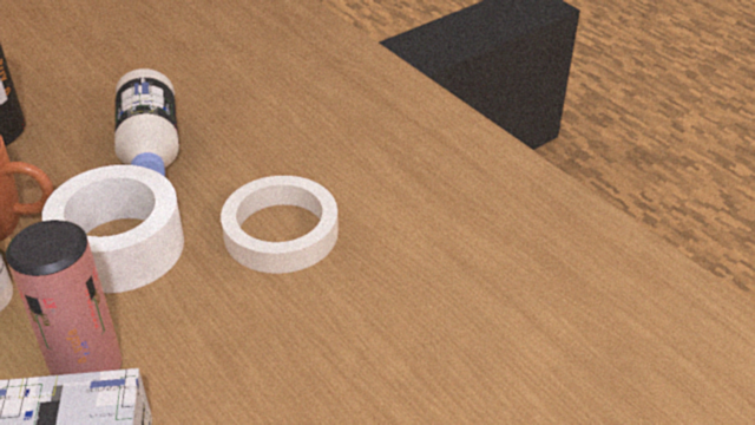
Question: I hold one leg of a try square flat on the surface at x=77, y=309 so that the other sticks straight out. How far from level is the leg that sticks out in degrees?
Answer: around 0°

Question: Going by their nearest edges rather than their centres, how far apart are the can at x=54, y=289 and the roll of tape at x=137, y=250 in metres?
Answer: around 0.052 m

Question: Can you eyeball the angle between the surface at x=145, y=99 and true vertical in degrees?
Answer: around 82°

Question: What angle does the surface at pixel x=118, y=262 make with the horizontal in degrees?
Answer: around 90°

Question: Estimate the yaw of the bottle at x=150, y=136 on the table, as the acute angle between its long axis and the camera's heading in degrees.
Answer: around 12°

